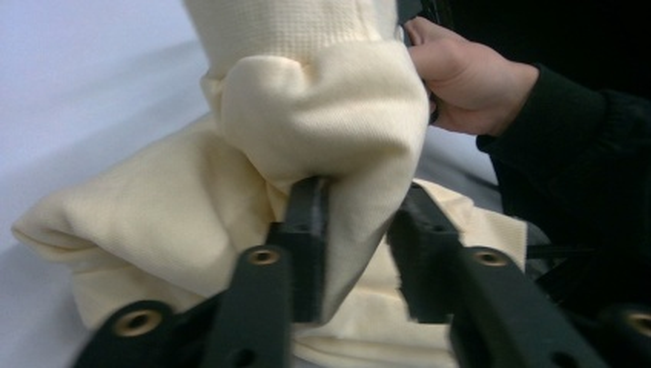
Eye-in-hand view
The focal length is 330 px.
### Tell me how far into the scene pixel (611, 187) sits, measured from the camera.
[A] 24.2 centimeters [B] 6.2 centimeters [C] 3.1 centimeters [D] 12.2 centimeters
A

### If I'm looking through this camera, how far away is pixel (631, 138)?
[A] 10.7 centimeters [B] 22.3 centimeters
B

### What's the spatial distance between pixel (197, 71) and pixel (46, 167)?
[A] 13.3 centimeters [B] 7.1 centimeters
A

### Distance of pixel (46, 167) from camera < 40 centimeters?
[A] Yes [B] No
A

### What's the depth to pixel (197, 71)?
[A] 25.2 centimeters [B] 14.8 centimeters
A

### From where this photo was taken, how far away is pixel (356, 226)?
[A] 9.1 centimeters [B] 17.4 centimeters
A

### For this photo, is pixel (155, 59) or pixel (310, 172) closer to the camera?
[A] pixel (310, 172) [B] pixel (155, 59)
A

